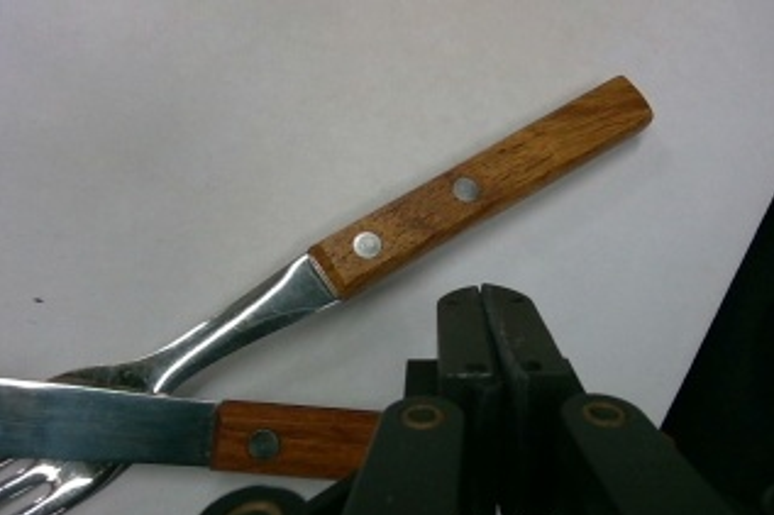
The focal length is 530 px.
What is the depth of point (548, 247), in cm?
13.6
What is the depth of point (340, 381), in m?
0.12
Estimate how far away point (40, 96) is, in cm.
11.8
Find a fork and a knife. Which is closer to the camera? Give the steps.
Fork: pixel (538, 152), depth ≈ 13.0 cm
Knife: pixel (10, 418), depth ≈ 10.0 cm
Comparison: 10.0 < 13.0
Closer to the camera: knife
